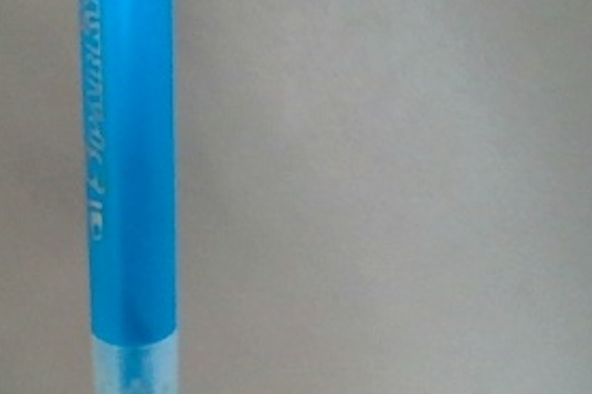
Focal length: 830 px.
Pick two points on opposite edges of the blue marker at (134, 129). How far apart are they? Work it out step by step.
True size: about 1.4 cm
Edges: (84, 130), (174, 129)
Apparent size = sqrt((174 - 84)^2 + (130 - 129)^2) = 90 px
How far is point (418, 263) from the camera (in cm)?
43.4
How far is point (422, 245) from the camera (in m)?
0.428
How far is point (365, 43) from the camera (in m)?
0.355
